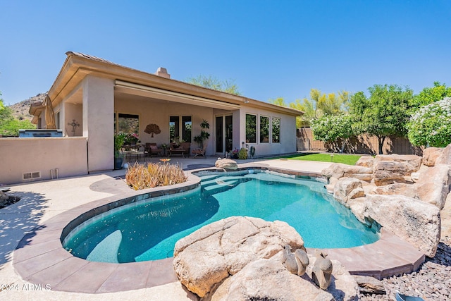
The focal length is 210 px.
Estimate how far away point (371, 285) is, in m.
1.832
